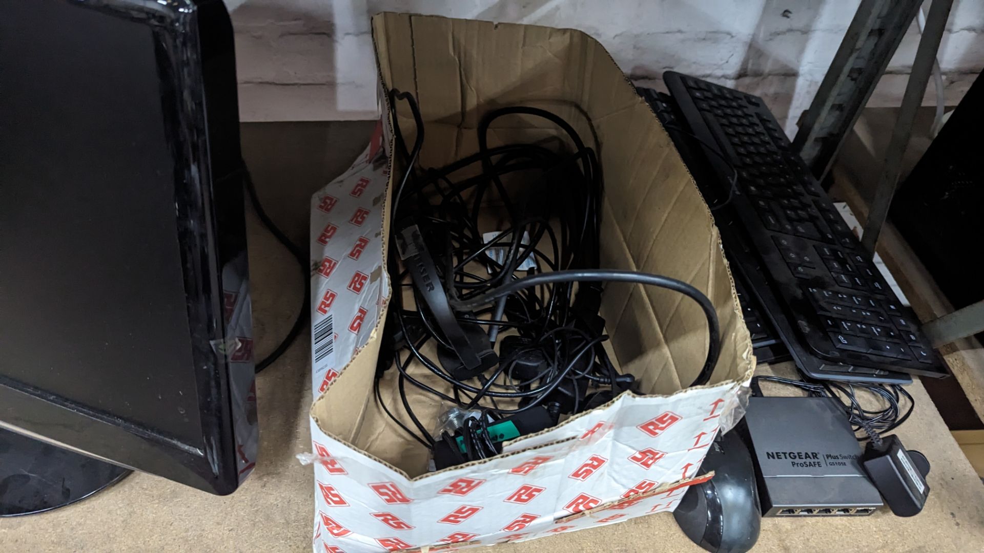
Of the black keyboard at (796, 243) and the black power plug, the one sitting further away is the black keyboard.
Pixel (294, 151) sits 88 cm from the camera.
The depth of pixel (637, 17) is 87 cm.
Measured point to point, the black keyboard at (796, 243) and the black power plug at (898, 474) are 24 cm apart.
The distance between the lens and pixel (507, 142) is 79 cm.
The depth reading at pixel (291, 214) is 81 cm.
